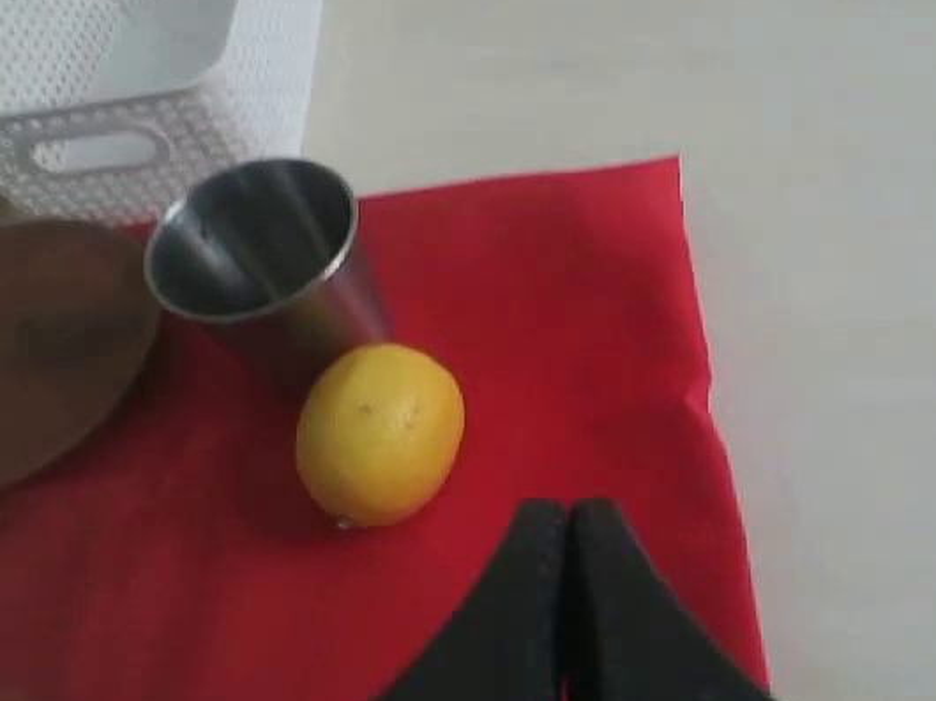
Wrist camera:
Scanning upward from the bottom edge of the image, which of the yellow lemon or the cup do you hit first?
The yellow lemon

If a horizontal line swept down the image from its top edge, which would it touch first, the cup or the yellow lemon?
The cup

